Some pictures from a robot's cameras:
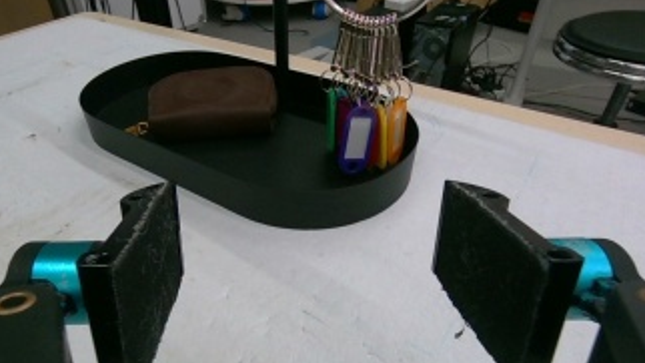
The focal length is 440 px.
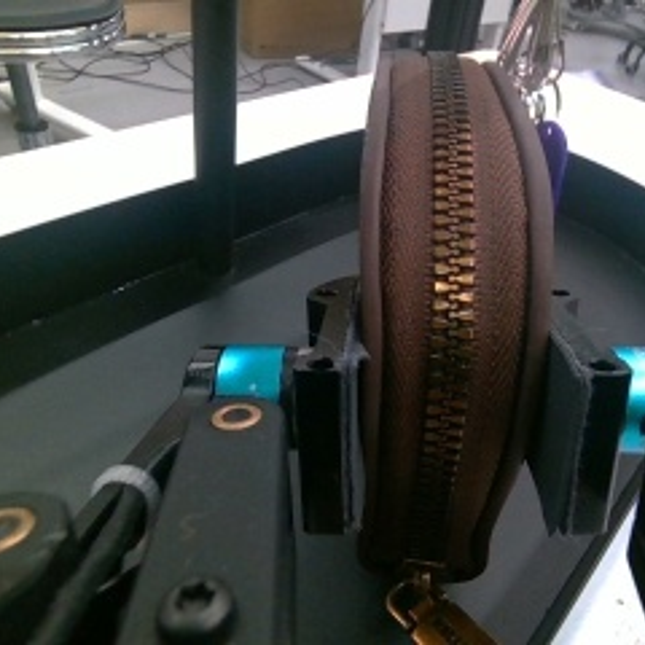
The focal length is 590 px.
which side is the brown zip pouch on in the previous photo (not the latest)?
left
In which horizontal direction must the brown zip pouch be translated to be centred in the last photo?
left
